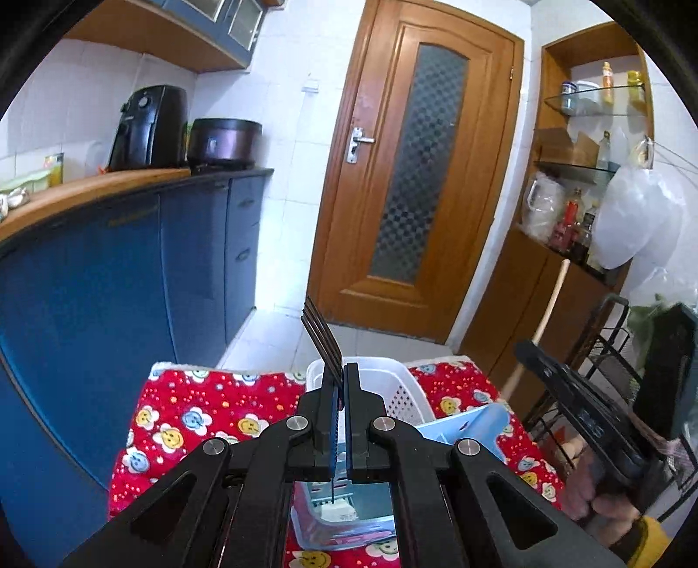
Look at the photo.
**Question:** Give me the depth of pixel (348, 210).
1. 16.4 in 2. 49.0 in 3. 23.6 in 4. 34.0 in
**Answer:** 2

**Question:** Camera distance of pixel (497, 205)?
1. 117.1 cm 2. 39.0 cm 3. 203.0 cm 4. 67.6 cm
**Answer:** 1

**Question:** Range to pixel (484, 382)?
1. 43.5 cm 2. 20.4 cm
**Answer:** 1

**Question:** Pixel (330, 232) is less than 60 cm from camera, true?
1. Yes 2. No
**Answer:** 2

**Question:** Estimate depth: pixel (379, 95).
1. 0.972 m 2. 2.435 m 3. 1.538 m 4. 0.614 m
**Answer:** 1

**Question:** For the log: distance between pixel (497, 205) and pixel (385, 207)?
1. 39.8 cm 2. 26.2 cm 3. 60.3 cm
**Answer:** 3

